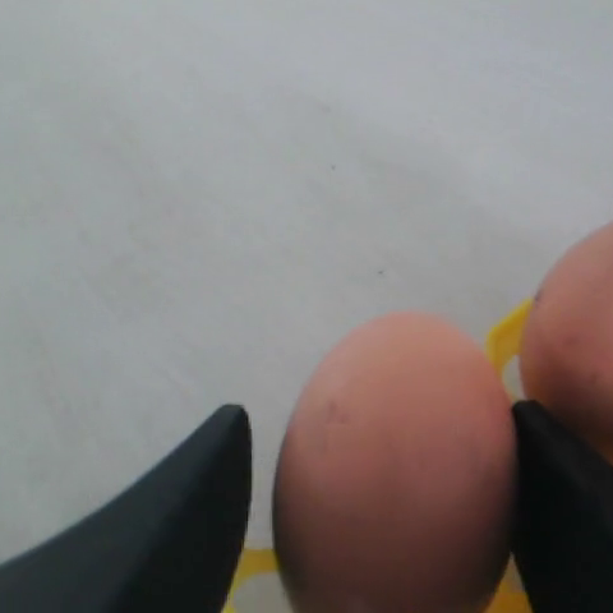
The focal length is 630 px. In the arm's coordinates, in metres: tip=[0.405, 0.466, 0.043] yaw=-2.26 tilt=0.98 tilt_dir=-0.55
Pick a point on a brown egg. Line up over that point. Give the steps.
Brown egg: pixel (393, 473)
Where the gripper would land: (382, 447)
Gap right in the image ≈ 0.006 m
Gap up in the image ≈ -0.013 m
Image right, in the arm's axes = (cos(yaw), sin(yaw)) = (cos(-2.26), sin(-2.26)) = (-0.636, -0.772)
Image up, in the arm's axes = (-sin(yaw), cos(yaw)) = (0.772, -0.636)
Move = gap right × image right + gap up × image up = 0.006 × (-0.636, -0.772) + (-0.013) × (0.772, -0.636) = (-0.014, 0.004) m
New position = tip + move = (0.405, 0.466) + (-0.014, 0.004) = (0.391, 0.470) m
Distance to move = √((-0.014)² + 0.004²) = 0.015 m
Lined up before the move (within 0.02 m)? 0.015 < 0.02, so yes
